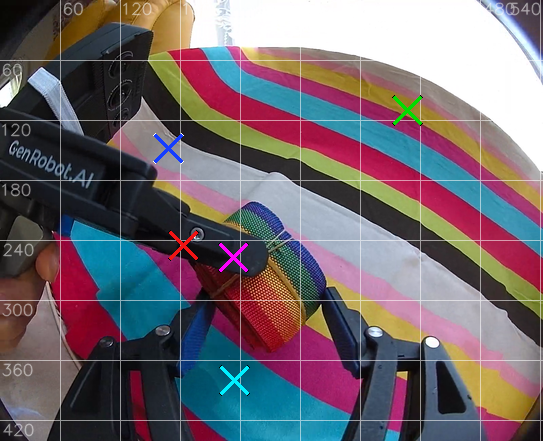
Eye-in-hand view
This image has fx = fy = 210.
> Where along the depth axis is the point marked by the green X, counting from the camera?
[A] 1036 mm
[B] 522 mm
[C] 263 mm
[C] 263 mm
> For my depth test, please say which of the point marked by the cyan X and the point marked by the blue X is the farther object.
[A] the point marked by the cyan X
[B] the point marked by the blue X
[B] the point marked by the blue X
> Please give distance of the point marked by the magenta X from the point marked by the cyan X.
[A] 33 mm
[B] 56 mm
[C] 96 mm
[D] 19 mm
[C] 96 mm
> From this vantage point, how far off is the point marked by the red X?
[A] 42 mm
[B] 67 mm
[B] 67 mm
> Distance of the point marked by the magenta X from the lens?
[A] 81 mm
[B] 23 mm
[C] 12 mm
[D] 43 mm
[A] 81 mm
